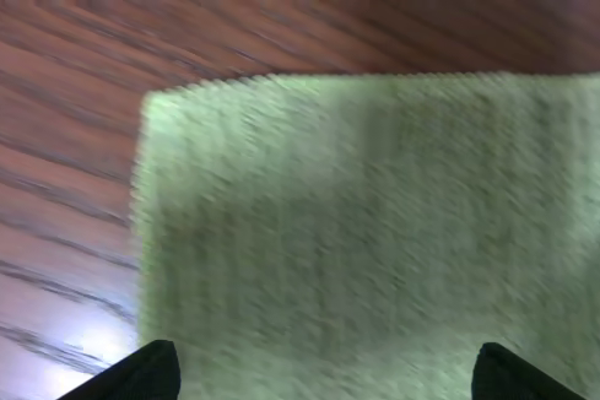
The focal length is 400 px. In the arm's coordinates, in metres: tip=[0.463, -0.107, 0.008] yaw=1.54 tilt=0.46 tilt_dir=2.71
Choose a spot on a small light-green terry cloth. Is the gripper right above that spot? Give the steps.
Small light-green terry cloth: at (394, 220)
Spot straight below the gripper: (307, 339)
Error right in the picture ≈ 0.025 m
Error up in the picture ≈ 0.034 m
Picture right, in the arm's axes = (cos(yaw), sin(yaw)) = (cos(1.54), sin(1.54)) = (0.031, 1.000)
Picture up, in the arm's axes = (-sin(yaw), cos(yaw)) = (-1.000, 0.031)
Move = error right × picture right + error up × picture up = 0.025 × (0.031, 1.000) + 0.034 × (-1.000, 0.031) = (-0.033, 0.026) m
Target = tip + move = (0.463, -0.107) + (-0.033, 0.026) = (0.430, -0.081) m
Distance to move = √((-0.033)² + 0.026²) = 0.042 m
Lined up (within 0.02 m)? 0.042 ≥ 0.02, so no
